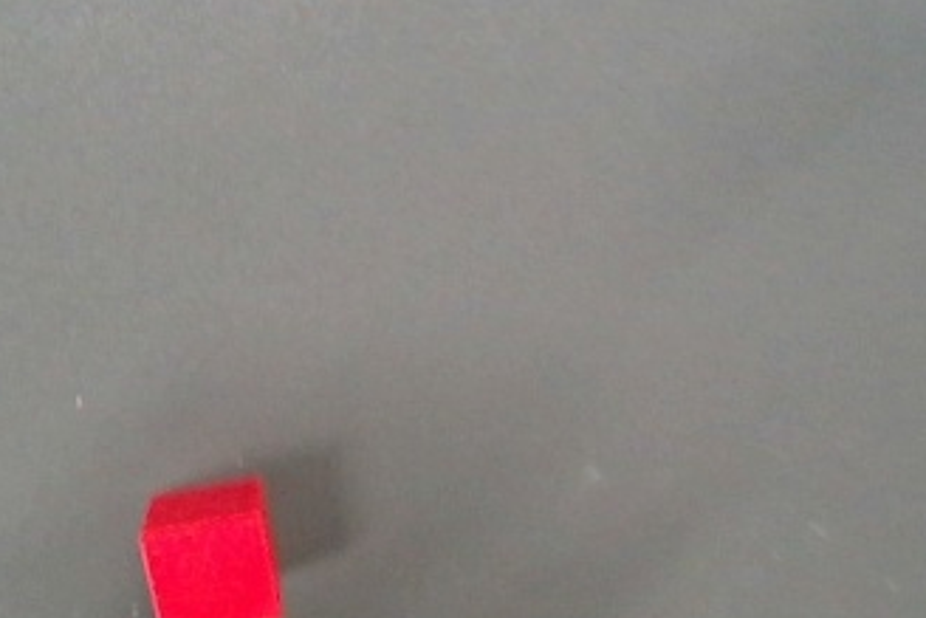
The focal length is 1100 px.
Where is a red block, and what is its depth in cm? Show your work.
Location: (207, 543)
Edges: (148, 574), (273, 550)
Size in the image = √((273 - 148)² + (574 - 550)²) = 127 px
Actual size ≈ 3.5 cm
Distance from the camera = focal length · actual size / size in the image = 1100 · 3.5 / 127 = 30.3 cm
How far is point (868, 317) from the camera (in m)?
0.354
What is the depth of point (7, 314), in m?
0.314
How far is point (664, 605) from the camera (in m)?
0.369
